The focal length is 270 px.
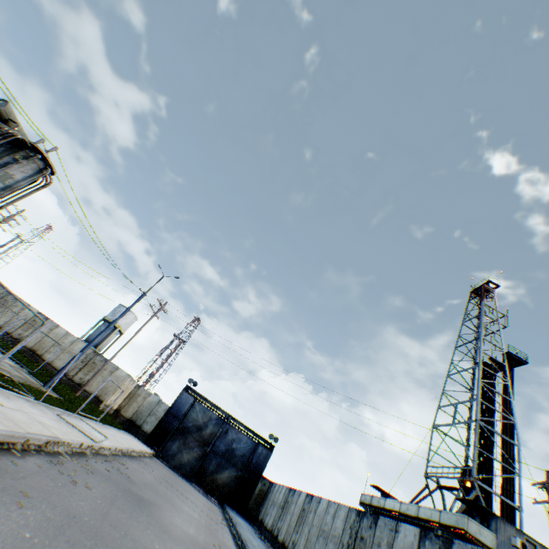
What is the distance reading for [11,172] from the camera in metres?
9.87

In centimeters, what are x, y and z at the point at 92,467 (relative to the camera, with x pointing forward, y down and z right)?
(854, 602, -567)

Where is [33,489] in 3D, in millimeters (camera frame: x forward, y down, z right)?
(4969, 3890, -4355)

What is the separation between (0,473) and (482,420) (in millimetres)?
37533

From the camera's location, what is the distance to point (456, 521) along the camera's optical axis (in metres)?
16.9

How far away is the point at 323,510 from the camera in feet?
46.4

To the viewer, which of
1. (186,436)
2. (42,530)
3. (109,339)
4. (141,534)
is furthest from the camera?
(109,339)

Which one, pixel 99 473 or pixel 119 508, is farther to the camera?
pixel 99 473

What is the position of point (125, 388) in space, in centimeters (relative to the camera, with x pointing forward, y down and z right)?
(2603, 1078, -1411)

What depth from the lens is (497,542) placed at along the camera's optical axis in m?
16.2

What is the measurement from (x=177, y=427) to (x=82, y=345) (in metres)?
12.0

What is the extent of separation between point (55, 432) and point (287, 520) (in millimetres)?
16123

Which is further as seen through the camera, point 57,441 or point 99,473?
point 99,473

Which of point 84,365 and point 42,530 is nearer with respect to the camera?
point 42,530

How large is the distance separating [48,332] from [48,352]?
1985 millimetres

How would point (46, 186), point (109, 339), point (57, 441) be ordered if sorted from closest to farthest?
point (57, 441) < point (46, 186) < point (109, 339)

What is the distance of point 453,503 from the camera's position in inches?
829

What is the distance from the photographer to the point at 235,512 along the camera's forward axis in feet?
74.9

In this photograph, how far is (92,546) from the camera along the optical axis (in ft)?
14.8

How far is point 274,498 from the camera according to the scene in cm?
2239

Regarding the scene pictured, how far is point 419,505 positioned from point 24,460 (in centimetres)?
2497

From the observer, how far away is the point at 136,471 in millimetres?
12664

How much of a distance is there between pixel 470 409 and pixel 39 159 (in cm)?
4122
